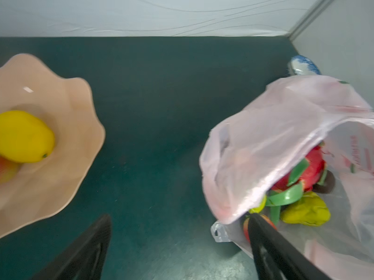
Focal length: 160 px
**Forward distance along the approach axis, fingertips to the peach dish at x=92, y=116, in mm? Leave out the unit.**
187

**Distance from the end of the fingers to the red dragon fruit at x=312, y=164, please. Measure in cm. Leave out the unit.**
33.9

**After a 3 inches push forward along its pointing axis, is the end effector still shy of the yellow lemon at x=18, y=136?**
Yes

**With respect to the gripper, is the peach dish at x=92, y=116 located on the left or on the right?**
left

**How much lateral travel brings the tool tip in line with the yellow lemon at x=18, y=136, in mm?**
220 to the left

